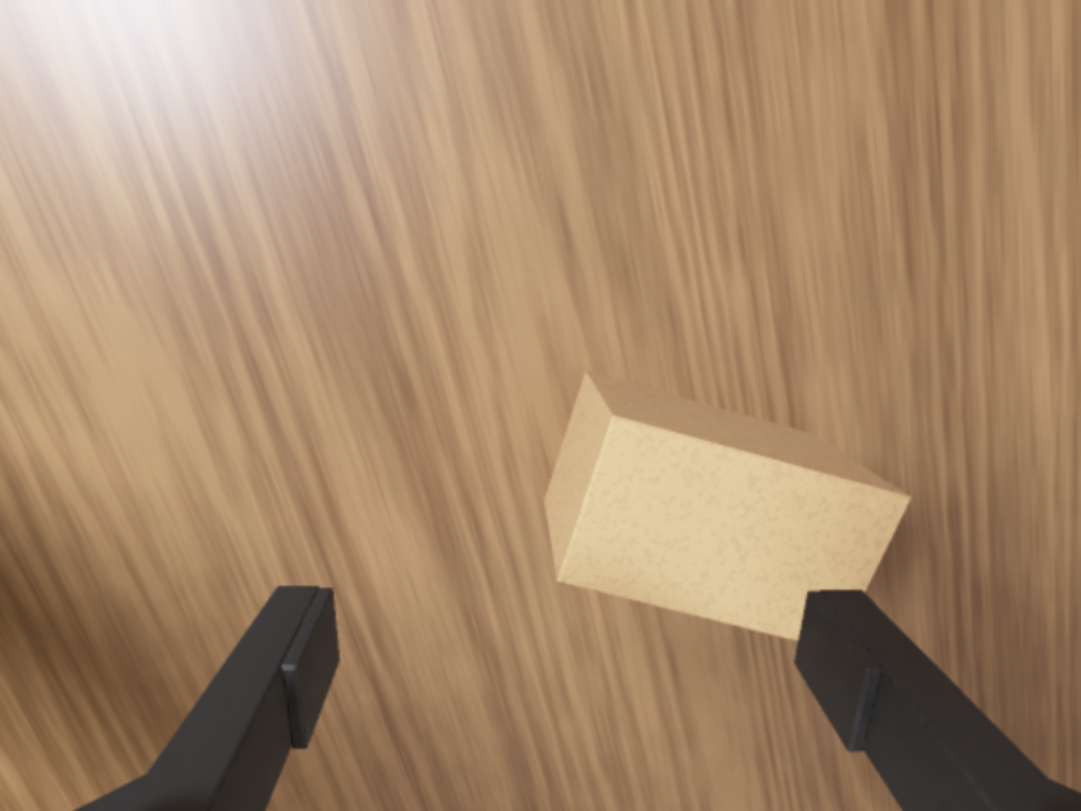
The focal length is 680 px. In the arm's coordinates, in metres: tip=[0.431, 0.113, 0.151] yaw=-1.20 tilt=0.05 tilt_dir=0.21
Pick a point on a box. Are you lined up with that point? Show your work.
Box: pixel (710, 509)
Going straight down, the gripper lands at: (532, 403)
Error right in the image ≈ 0.050 m
Error up in the image ≈ -0.015 m
Image right, in the arm's axes = (cos(yaw), sin(yaw)) = (cos(-1.20), sin(-1.20)) = (0.362, -0.932)
Image up, in the arm's axes = (-sin(yaw), cos(yaw)) = (0.932, 0.362)
Move = error right * image right + error up * image up = 0.050 * (0.362, -0.932) + (-0.015) * (0.932, 0.362) = (0.004, -0.052) m
Target = tip + move = (0.431, 0.113) + (0.004, -0.052) = (0.435, 0.061) m
Length of the move = sqrt(0.004^2 + (-0.052)^2) = 0.052 m
Lined up (within 0.02 m)? 0.052 >= 0.02, so no
